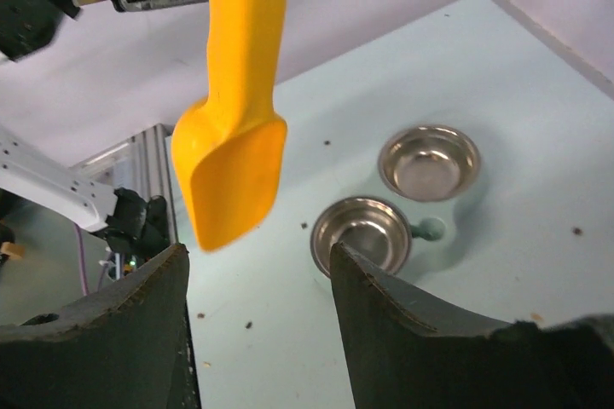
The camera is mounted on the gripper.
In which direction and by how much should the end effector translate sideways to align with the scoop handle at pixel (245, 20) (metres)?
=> Roughly 0.004 metres left.
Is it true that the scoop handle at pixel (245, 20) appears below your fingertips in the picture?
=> Nope.
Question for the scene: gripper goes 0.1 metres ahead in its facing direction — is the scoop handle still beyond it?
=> Nope
